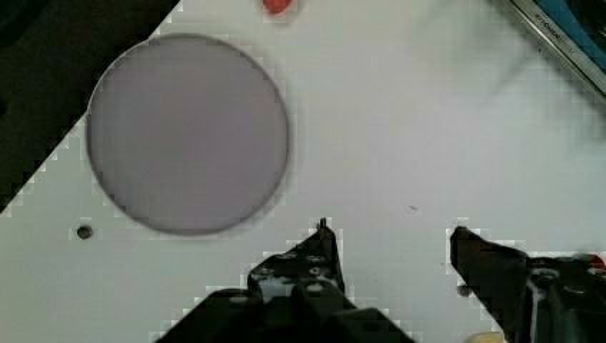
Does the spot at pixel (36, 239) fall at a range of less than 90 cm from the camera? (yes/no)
Yes

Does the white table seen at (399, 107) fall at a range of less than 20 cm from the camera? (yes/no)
No

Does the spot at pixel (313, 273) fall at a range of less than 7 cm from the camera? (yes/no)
No

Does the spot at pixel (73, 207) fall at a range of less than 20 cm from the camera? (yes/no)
No

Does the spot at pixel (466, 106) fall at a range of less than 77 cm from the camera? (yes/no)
Yes

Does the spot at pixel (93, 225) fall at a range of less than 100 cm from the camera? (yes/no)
Yes

